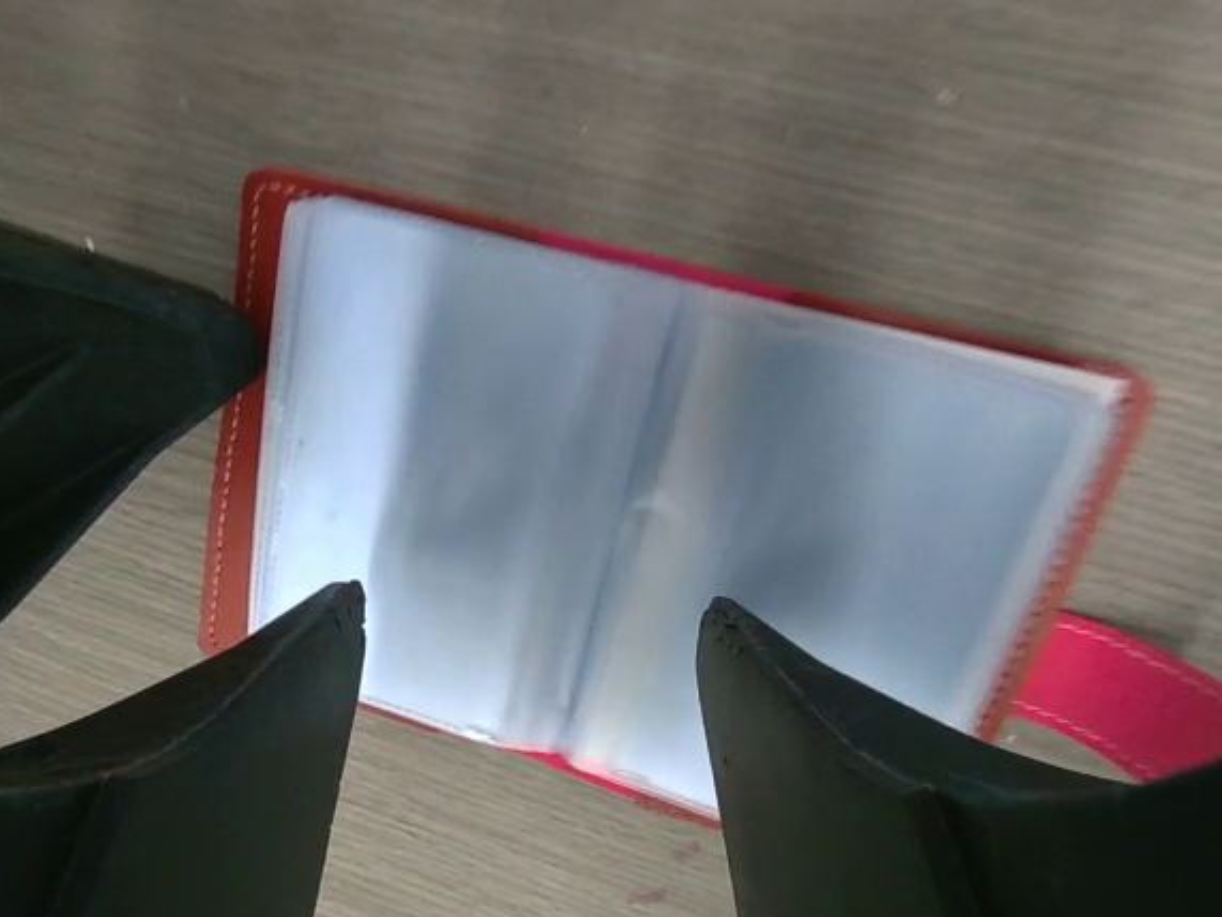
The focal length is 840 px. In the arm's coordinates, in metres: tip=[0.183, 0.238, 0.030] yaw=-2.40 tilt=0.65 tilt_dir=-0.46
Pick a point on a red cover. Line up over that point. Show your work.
Red cover: at (270, 191)
Spot straight below the gripper: (547, 585)
Offset right in the image ~ -0.055 m
Offset up in the image ~ 0.073 m
Image right, in the arm's axes = (cos(yaw), sin(yaw)) = (cos(-2.40), sin(-2.40)) = (-0.737, -0.675)
Image up, in the arm's axes = (-sin(yaw), cos(yaw)) = (0.675, -0.737)
Move = offset right * image right + offset up * image up = -0.055 * (-0.737, -0.675) + 0.073 * (0.675, -0.737) = (0.090, -0.017) m
Target = tip + move = (0.183, 0.238) + (0.090, -0.017) = (0.273, 0.221) m
Length of the move = sqrt(0.090**2 + (-0.017)**2) = 0.092 m
Lined up already (within 0.02 m)? 0.092 >= 0.02, so no
